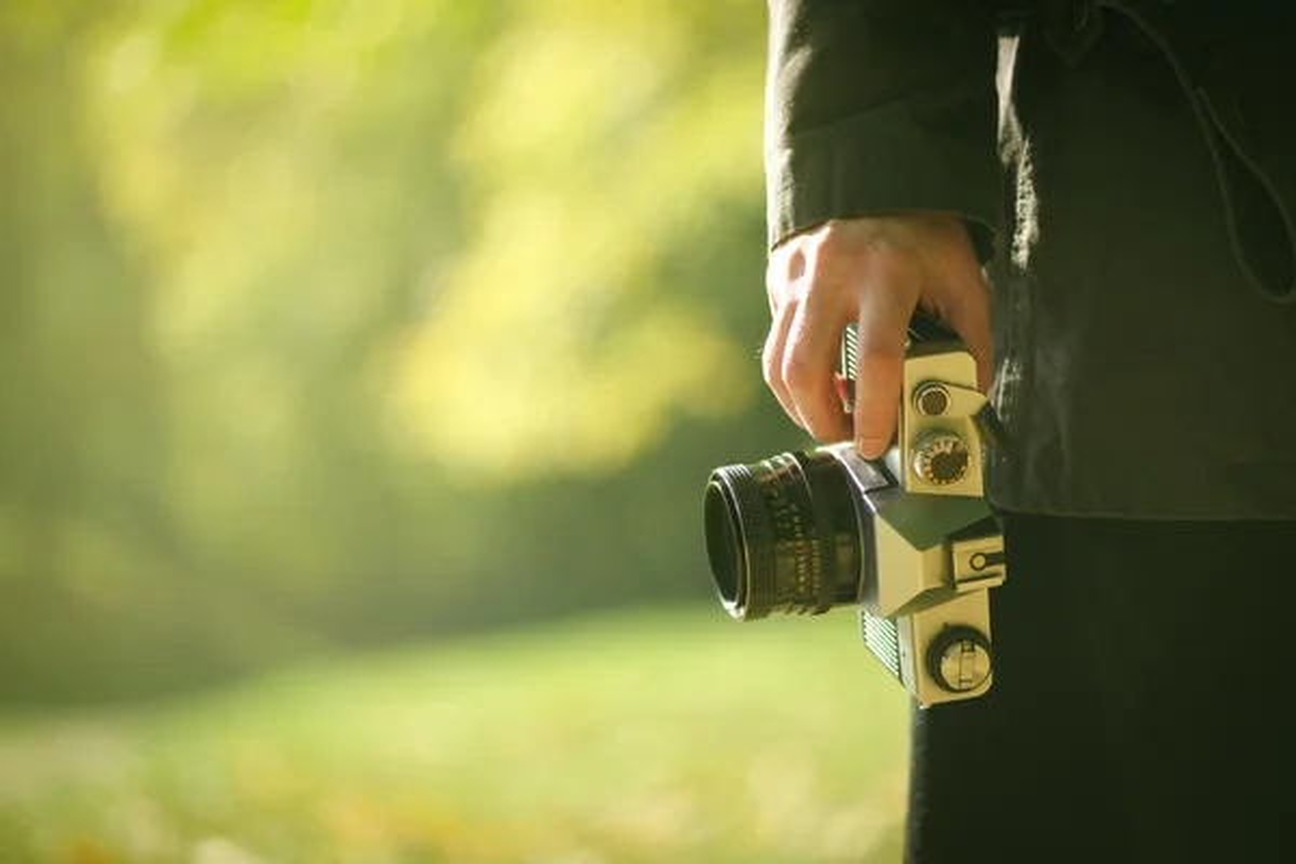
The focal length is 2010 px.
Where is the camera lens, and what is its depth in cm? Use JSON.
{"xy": [783, 536], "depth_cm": 76.5}
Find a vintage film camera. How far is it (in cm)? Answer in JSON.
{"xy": [878, 530], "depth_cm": 74.5}
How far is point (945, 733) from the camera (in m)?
0.800
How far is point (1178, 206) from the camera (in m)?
0.732
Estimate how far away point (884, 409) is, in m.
0.728
